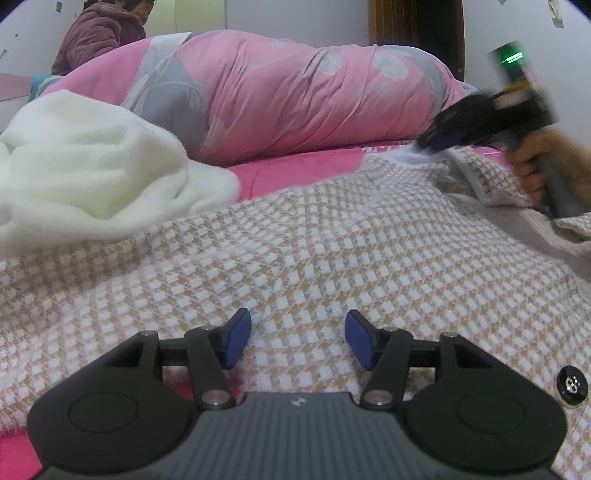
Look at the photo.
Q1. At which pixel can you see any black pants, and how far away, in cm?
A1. Black pants not found.

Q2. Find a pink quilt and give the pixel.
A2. (296, 100)

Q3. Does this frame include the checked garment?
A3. Yep.

